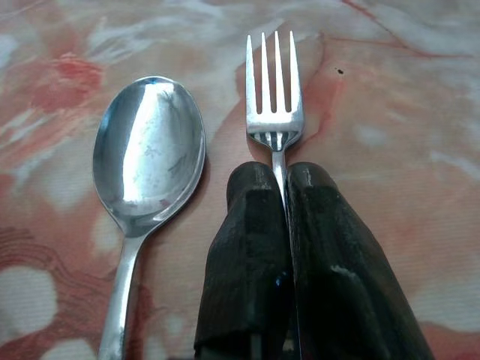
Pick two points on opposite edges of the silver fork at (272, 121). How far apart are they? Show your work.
True span ≈ 2.4 cm
Endpoints: (247, 121), (304, 121)
Apparent span = 304 − 247 = 57 px
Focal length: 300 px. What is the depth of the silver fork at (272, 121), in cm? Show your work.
Distance from the camera = focal length × true span ÷ apparent span = 300 × 2.4 ÷ 57 = 12.6 cm
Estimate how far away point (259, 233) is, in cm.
6.9
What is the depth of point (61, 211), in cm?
10.9
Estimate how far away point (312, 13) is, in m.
0.180
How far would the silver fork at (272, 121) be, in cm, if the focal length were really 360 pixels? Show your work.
Distance from the camera = focal length × true span ÷ apparent span = 360 × 2.4 ÷ 57 = 15.2 cm
